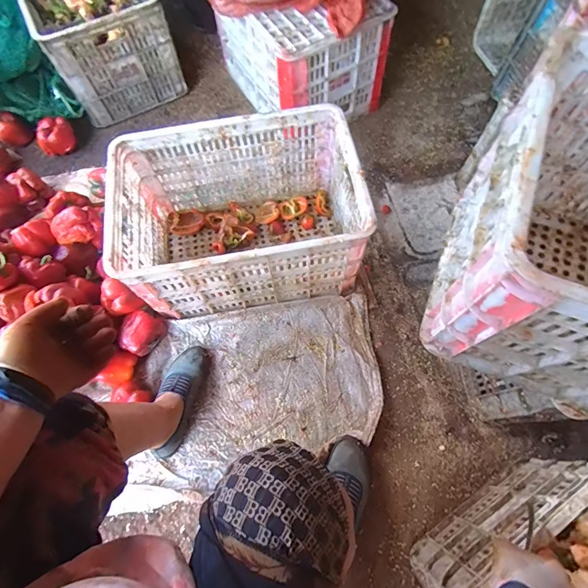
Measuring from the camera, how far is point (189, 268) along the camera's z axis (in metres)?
0.656

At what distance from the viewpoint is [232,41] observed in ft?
3.661

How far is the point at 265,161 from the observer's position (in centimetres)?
90.7

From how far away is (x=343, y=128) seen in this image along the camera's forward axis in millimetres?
772

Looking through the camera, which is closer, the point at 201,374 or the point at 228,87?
the point at 201,374

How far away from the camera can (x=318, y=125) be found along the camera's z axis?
830 millimetres

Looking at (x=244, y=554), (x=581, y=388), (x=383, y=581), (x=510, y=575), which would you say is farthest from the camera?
(x=383, y=581)

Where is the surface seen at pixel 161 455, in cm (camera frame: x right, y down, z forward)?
(-28.3, 34.4, 75.9)

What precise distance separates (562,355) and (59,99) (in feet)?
4.593

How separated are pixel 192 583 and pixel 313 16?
1.150m

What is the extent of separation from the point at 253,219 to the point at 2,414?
746 mm

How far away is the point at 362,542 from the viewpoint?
709 mm

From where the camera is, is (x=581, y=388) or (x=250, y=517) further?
(x=581, y=388)

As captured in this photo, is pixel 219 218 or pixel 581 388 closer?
pixel 581 388

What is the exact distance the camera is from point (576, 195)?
60.3 cm

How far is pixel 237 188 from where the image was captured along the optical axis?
3.276 ft

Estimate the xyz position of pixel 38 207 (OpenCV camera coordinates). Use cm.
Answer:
(-74.3, -25.2, 103.5)

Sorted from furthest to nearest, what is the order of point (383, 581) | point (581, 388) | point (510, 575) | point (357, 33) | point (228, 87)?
point (228, 87) > point (357, 33) > point (383, 581) > point (581, 388) > point (510, 575)

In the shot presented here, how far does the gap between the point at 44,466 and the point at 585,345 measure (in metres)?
0.583

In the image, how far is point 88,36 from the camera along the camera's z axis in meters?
0.974

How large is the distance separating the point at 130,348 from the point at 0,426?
0.496 meters

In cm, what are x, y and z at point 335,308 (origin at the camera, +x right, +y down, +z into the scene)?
(10.5, 3.6, 90.1)

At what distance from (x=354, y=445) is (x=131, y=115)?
121.0 cm
